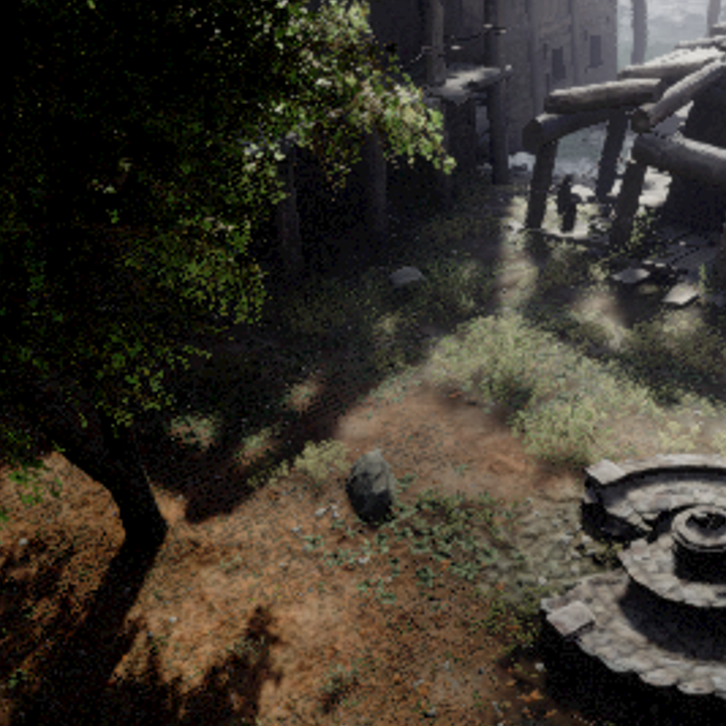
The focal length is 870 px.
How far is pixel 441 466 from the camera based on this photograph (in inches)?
493

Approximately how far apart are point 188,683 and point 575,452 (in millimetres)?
6131

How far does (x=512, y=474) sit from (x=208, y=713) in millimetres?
5405

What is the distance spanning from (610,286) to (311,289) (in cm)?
586

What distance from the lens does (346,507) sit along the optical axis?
11.9 m

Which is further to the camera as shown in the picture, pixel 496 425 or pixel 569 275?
pixel 569 275

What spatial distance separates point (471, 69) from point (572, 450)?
1162 centimetres

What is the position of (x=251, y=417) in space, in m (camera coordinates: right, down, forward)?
(-1.74, 0.94, 13.98)

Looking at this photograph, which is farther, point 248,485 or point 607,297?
point 607,297

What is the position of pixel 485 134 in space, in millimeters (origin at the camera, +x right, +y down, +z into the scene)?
(3989, -7086, 28992)

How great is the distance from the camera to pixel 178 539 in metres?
11.6

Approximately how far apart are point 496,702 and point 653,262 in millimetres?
10548

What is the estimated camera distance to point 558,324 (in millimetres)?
15563

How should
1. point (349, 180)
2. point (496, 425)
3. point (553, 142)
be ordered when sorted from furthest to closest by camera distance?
point (349, 180) > point (553, 142) > point (496, 425)

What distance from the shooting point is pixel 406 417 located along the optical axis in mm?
13701

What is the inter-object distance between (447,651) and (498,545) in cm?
192

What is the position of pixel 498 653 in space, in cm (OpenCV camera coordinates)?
(153, 330, 937)

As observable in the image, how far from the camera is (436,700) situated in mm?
8937

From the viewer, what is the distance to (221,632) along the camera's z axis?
33.2ft

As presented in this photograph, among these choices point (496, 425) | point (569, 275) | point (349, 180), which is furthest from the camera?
point (349, 180)

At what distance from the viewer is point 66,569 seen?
1135cm

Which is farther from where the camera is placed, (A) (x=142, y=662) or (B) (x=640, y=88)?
(B) (x=640, y=88)

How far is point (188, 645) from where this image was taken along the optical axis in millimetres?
9960
